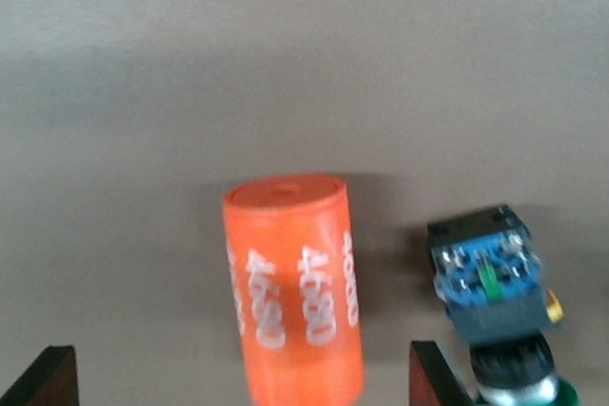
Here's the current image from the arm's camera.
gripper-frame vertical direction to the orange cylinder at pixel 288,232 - up
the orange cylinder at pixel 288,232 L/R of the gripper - right
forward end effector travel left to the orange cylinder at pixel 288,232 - 25 mm
